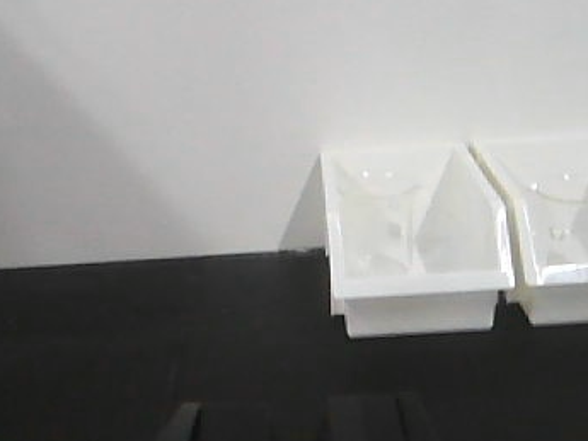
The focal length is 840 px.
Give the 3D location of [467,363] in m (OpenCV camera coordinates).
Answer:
(0.142, 0.117, 0.682)

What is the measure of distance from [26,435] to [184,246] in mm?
322

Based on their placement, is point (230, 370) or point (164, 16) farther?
point (164, 16)

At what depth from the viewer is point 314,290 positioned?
81.4 centimetres

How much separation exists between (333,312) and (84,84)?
0.339m

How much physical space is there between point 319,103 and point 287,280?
184 millimetres

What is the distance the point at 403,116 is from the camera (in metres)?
0.867

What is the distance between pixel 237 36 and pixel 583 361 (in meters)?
0.443

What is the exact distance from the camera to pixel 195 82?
849 mm

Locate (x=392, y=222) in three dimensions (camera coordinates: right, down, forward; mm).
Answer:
(100, 2, 852)

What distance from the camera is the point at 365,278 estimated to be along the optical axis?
2.275 feet

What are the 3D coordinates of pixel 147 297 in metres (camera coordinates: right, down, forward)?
(-0.144, 0.076, 0.825)

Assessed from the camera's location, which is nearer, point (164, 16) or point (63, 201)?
point (164, 16)

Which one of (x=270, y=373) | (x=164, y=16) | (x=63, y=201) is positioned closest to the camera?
(x=270, y=373)

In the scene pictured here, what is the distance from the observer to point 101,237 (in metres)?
0.902

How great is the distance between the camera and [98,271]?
2.913 ft

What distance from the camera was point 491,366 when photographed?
67.4 cm

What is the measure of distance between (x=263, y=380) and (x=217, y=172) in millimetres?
279

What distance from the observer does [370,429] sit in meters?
0.103

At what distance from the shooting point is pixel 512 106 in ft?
2.846

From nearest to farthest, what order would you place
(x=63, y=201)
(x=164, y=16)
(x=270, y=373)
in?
(x=270, y=373) → (x=164, y=16) → (x=63, y=201)

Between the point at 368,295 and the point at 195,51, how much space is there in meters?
0.317
